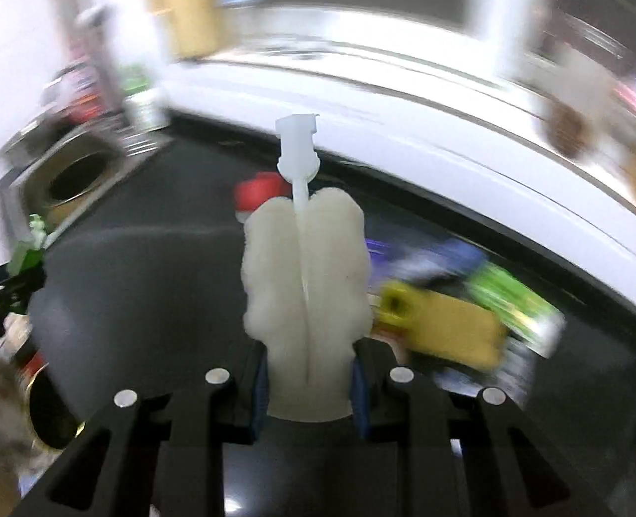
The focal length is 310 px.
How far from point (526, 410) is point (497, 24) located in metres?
0.46

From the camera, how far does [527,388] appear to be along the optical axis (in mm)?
272

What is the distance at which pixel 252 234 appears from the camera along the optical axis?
109mm

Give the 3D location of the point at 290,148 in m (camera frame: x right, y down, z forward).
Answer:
(-0.011, -0.045, 0.119)

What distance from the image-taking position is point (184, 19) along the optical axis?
0.37m

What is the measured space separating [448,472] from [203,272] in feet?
1.22

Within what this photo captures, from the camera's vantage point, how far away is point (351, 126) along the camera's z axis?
15.59 inches

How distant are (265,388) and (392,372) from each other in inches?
1.60

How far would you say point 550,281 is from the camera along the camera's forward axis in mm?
347

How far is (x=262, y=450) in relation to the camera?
0.25 meters

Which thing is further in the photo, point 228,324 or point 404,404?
point 228,324

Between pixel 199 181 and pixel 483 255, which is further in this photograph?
pixel 199 181

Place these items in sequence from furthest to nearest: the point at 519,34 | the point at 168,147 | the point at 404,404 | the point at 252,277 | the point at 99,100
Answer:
the point at 99,100, the point at 168,147, the point at 519,34, the point at 252,277, the point at 404,404

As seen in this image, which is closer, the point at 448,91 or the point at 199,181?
the point at 448,91

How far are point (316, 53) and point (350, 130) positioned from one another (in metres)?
0.14

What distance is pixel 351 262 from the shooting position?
105 millimetres

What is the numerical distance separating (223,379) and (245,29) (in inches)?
21.04

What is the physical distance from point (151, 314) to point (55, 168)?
28.83 inches

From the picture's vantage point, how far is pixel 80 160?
2.135 ft

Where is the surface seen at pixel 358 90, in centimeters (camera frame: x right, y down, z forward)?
(5.3, -21.4, 34.8)

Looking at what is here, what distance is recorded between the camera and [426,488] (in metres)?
0.04

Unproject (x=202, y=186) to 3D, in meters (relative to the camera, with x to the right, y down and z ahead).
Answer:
(-0.193, -0.119, 0.475)

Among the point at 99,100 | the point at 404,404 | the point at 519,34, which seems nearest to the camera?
the point at 404,404
